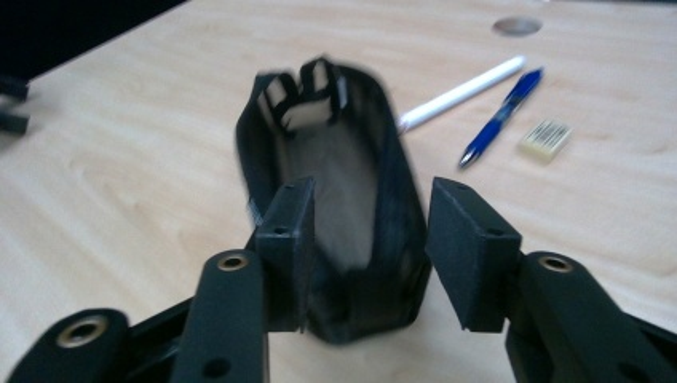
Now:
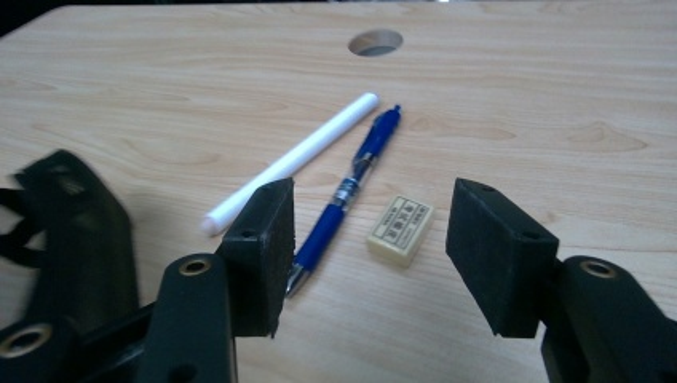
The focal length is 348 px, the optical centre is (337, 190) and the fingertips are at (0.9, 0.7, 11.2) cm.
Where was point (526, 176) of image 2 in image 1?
[646, 124]
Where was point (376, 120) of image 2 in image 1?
[521, 77]
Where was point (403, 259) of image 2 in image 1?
[546, 156]
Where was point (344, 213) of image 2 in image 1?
[501, 128]
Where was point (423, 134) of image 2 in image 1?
[559, 91]
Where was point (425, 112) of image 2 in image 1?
[561, 77]
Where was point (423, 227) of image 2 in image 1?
[561, 141]
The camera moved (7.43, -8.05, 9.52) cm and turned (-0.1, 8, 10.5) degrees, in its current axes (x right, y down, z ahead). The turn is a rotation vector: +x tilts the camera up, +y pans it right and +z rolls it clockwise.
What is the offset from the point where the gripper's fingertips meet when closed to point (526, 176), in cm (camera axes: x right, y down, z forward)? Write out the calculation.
Match in image 1: (646, 124)
Lens distortion: small
Corrected for the turn = (646, 124) rotated by (0.1, -8, -10.5) degrees = (554, 84)
Disparity in y = 84 − 176 = -92 px
Pixels from centre = 84 − 190 = -106 px
Depth = (focal length × move down − pixels from centre × move ahead) / disparity = (348 × (-8.05) − (-106) × 9.52) / (-92) = (-2801.4 − (-1009.12)) / (-92) = -1792.28 / (-92) = 19.5 cm
Right of the camera = (x − centre x) × depth / focal length = (526 − 337) × 19.5 / 348 = 10.6 cm
Down from the camera = (y − centre y) × depth / focal length = (176 − 190) × 19.5 / 348 = -0.8 cm
From the fingertips = (right, down, depth) − fingertips = (10.6, -0.8, 19.5) − (0.9, 0.7, 11.2) = (9.7, -1.5, 8.3) cm
Between the fingers? no
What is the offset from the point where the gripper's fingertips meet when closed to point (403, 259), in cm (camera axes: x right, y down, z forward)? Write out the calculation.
Match in image 1: (546, 156)
Lens distortion: small
Corrected for the turn = (546, 156) rotated by (0.1, -8, -10.5) degrees = (476, 127)
Disparity in y = 127 − 259 = -132 px
Pixels from centre = 127 − 190 = -63 px
Depth = (focal length × move down − pixels from centre × move ahead) / disparity = (348 × (-8.05) − (-63) × 9.52) / (-132) = (-2801.4 − (-599.76)) / (-132) = -2201.64 / (-132) = 16.7 cm
Right of the camera = (x − centre x) × depth / focal length = (403 − 337) × 16.7 / 348 = 3.2 cm
Down from the camera = (y − centre y) × depth / focal length = (259 − 190) × 16.7 / 348 = 3.3 cm
From the fingertips = (right, down, depth) − fingertips = (3.2, 3.3, 16.7) − (0.9, 0.7, 11.2) = (2.3, 2.6, 5.5) cm
Between the fingers? no
